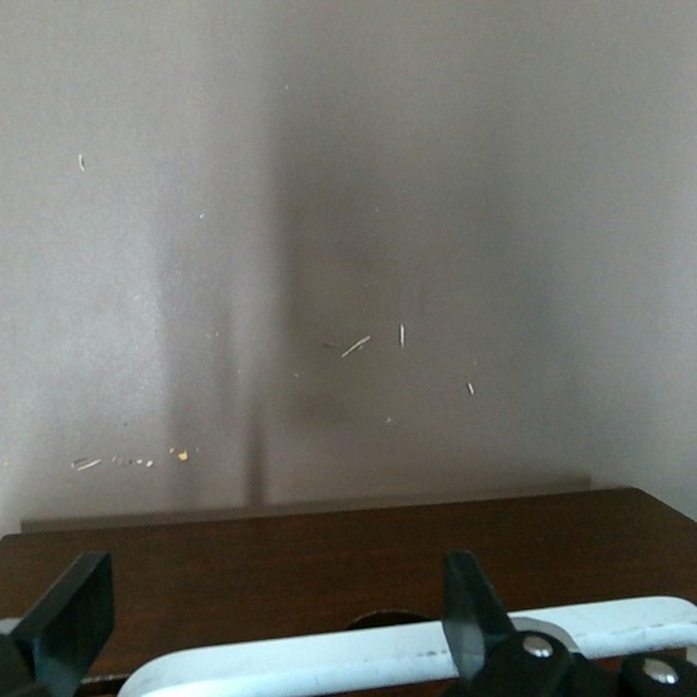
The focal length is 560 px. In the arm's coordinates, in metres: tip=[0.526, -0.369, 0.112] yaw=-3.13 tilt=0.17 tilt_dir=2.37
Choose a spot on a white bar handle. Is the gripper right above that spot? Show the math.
White bar handle: pixel (426, 657)
Spot straight below the gripper: (263, 431)
Gap right in the picture ≈ 0.035 m
Gap up in the picture ≈ -0.008 m
Picture right, in the arm's axes = (cos(yaw), sin(yaw)) = (cos(-3.13), sin(-3.13)) = (-1.000, -0.012)
Picture up, in the arm's axes = (-sin(yaw), cos(yaw)) = (0.012, -1.000)
Move = gap right × picture right + gap up × picture up = 0.035 × (-1.000, -0.012) + (-0.008) × (0.012, -1.000) = (-0.035, 0.008) m
New position = tip + move = (0.526, -0.369) + (-0.035, 0.008) = (0.491, -0.361) m
Distance to move = √((-0.035)² + 0.008²) = 0.036 m
Lined up (within 0.02 m)? 0.036 ≥ 0.02, so no
